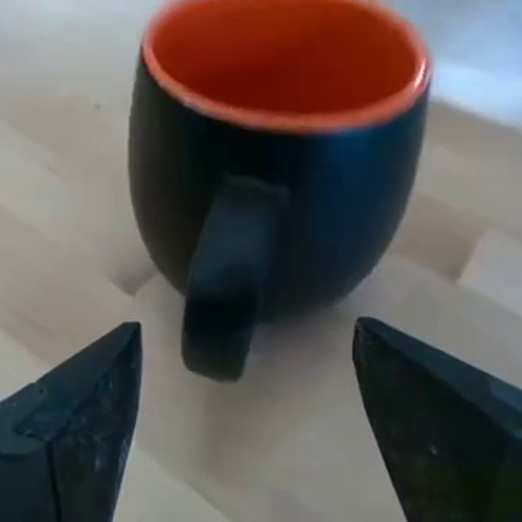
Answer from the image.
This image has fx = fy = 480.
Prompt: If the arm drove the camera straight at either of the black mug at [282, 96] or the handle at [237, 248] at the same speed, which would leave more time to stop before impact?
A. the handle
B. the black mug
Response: B.

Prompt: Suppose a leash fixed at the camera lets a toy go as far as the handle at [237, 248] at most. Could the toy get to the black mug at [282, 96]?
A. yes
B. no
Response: B.

